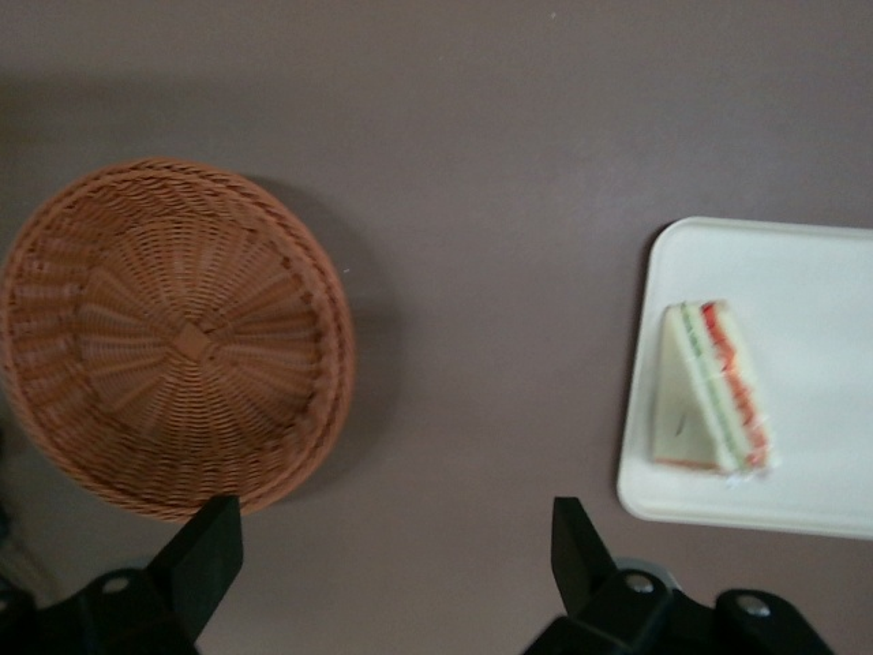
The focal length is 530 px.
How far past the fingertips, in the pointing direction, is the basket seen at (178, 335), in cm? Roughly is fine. around 30 cm
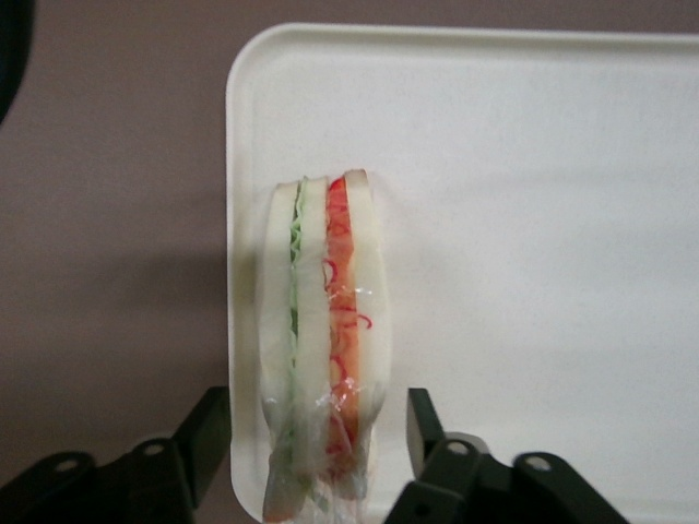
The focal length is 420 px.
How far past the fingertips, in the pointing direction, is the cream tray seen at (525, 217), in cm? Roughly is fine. around 7 cm
